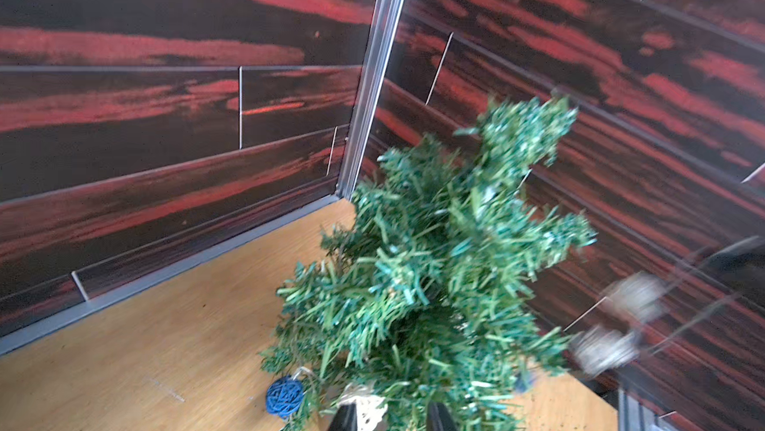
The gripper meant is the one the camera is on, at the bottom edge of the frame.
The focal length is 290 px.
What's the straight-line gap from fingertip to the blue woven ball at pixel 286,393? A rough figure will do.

18 cm

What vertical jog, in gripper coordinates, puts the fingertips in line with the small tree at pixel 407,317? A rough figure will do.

down by 4 cm

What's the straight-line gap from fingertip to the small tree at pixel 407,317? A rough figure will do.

11 cm

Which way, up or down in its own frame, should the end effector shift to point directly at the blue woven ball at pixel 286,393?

down

